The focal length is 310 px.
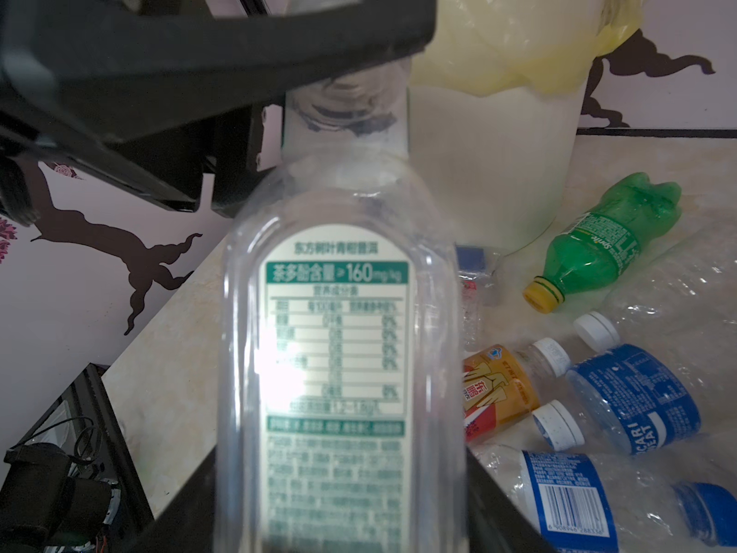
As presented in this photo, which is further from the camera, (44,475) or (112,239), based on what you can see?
(112,239)

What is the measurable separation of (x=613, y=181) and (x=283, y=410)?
48.6 centimetres

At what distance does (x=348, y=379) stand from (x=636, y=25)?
330mm

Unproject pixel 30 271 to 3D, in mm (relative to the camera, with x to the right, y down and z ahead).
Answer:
(-585, -7, 478)

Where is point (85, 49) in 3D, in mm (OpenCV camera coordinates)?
(-47, -36, 45)

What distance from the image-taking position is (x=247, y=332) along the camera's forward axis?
6.3 centimetres

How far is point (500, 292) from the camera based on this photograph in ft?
1.236

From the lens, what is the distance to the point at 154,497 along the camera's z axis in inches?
15.09

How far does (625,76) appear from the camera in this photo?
43.4cm

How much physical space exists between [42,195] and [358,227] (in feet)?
2.251

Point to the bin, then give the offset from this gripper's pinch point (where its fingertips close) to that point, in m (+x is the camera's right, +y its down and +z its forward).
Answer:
(482, 167), offset (0.113, -0.140, 0.195)

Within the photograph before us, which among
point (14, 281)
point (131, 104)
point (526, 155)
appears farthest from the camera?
point (14, 281)

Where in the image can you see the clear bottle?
(339, 311)

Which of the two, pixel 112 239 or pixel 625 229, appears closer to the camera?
pixel 625 229

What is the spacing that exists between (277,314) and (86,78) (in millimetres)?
50

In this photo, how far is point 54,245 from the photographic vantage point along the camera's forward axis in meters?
0.492

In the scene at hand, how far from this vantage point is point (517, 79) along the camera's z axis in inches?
8.64

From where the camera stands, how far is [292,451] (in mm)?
61

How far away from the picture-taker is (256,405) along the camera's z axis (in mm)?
62
